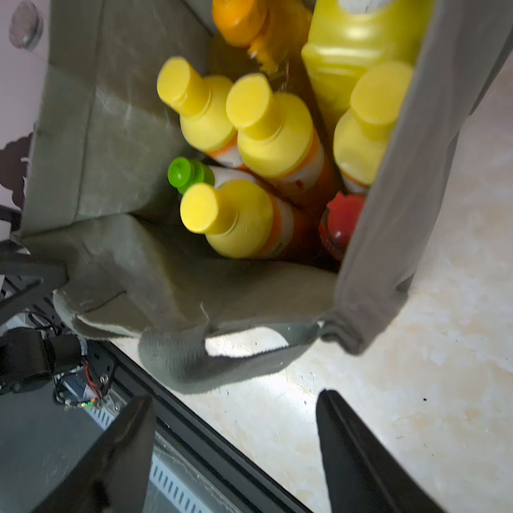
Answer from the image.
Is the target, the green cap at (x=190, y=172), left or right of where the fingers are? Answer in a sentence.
The lateral correction needed for the green cap at (x=190, y=172) is to the left.

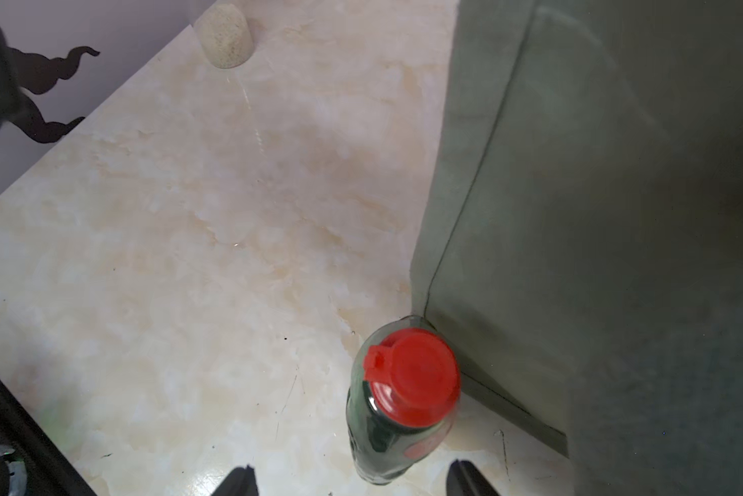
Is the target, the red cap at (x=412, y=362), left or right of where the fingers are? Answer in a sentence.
The lateral correction needed for the red cap at (x=412, y=362) is to the right.

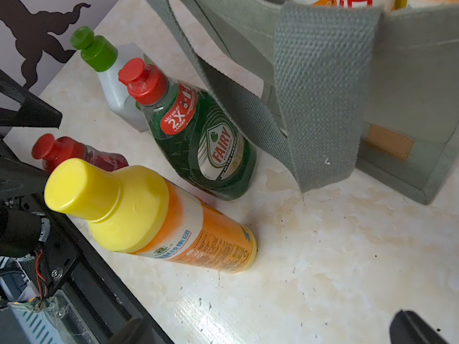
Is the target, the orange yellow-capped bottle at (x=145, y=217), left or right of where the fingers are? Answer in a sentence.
The lateral correction needed for the orange yellow-capped bottle at (x=145, y=217) is to the left.

